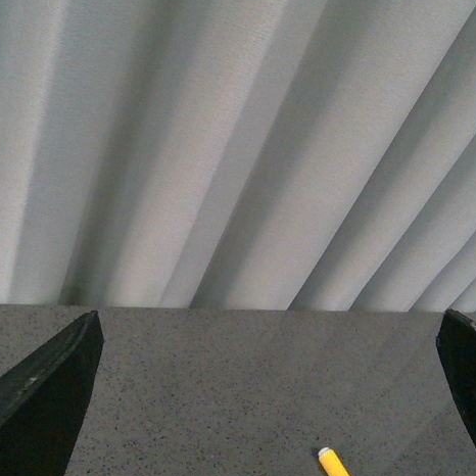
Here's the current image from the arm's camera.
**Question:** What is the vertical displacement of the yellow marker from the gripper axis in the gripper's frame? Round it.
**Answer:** Down 30 centimetres

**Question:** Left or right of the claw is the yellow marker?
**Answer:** Right

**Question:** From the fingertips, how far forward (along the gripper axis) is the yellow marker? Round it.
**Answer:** Around 15 centimetres

